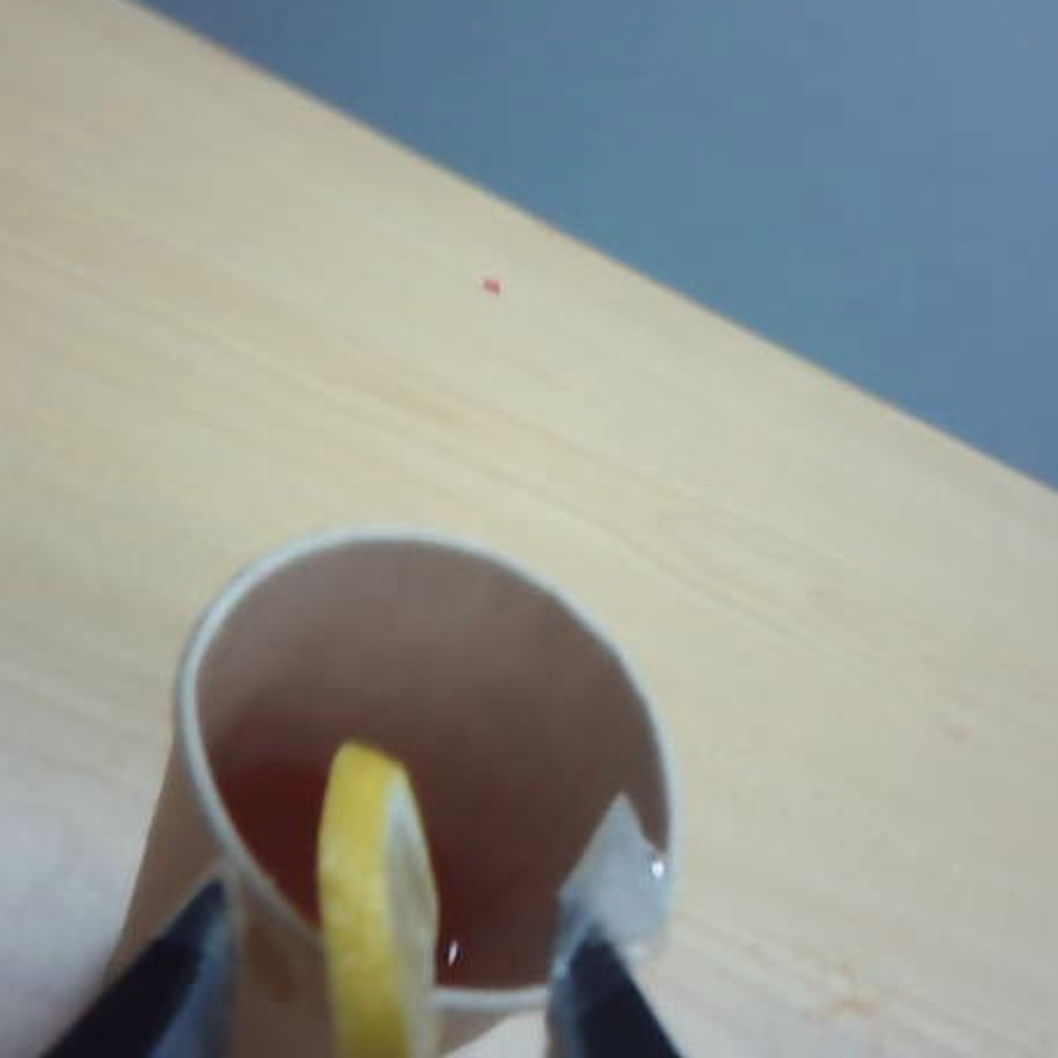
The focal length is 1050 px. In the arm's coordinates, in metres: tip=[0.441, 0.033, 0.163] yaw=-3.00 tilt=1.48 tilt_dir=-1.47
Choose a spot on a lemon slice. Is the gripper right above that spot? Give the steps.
Lemon slice: at (376, 897)
Spot straight below the gripper: (383, 935)
Offset right in the picture ~ -0.002 m
Offset up in the picture ~ 0.003 m
Picture right, in the arm's axes = (cos(yaw), sin(yaw)) = (cos(-3.00), sin(-3.00)) = (-0.990, -0.141)
Picture up, in the arm's axes = (-sin(yaw), cos(yaw)) = (0.141, -0.990)
Move = offset right * picture right + offset up * picture up = -0.002 * (-0.990, -0.141) + 0.003 * (0.141, -0.990) = (0.002, -0.003) m
New position = tip + move = (0.441, 0.033) + (0.002, -0.003) = (0.443, 0.030) m
Distance to move = sqrt(0.002**2 + (-0.003)**2) = 0.004 m
Lined up (within 0.02 m)? 0.004 < 0.02, so yes
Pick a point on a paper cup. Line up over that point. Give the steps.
Paper cup: at (429, 737)
Spot straight below the gripper: (383, 935)
Offset right in the picture ~ 0.022 m
Offset up in the picture ~ 0.077 m
Picture right, in the arm's axes = (cos(yaw), sin(yaw)) = (cos(-3.00), sin(-3.00)) = (-0.990, -0.141)
Picture up, in the arm's axes = (-sin(yaw), cos(yaw)) = (0.141, -0.990)
Move = offset right * picture right + offset up * picture up = 0.022 * (-0.990, -0.141) + 0.077 * (0.141, -0.990) = (-0.011, -0.079) m
New position = tip + move = (0.441, 0.033) + (-0.011, -0.079) = (0.430, -0.046) m
Distance to move = sqrt((-0.011)**2 + (-0.079)**2) = 0.080 m
Lined up before moving (within 0.02 m)? 0.080 >= 0.02, so no
